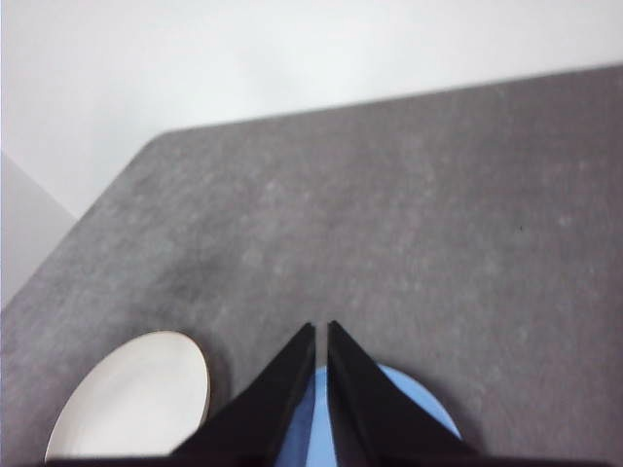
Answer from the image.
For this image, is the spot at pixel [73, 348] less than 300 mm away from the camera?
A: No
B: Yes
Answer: A
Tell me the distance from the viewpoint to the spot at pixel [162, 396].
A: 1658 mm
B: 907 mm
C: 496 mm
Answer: C
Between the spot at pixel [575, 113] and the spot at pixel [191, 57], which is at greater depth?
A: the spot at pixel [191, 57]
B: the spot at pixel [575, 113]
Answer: A
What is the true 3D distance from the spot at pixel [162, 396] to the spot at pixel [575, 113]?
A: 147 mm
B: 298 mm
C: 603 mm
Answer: C
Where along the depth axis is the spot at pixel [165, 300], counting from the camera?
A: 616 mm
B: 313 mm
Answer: A
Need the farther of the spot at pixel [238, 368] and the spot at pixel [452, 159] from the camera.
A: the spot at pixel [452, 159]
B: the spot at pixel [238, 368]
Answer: A
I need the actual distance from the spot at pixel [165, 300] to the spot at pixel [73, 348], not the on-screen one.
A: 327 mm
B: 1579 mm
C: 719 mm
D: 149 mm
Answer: D
